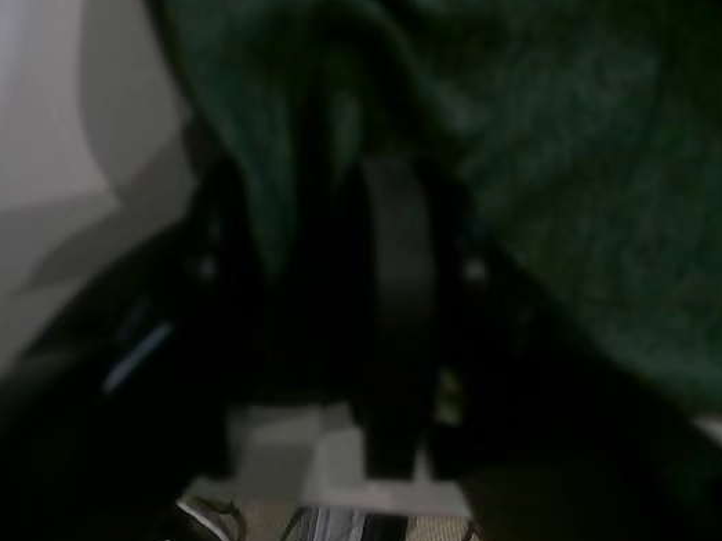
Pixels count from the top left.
Query: What depth does the camera see the point at x=62, y=135 at, in cm?
Result: Looks like 10.3 centimetres.
Query: How far is the point at x=239, y=425 from where the picture was taken, in cm?
Result: 10.2 centimetres, roughly.
Query: How far into the scene is the point at x=152, y=319, counting from the camera, in cm?
Result: It's roughly 7.7 centimetres from the lens.
Query: If I'm looking through this camera, how far away is the point at x=699, y=31, in cm?
Result: Its depth is about 13.2 centimetres.
Query: How far from the camera would you say the point at x=472, y=229 is, in cm?
Result: It's about 8.8 centimetres away.
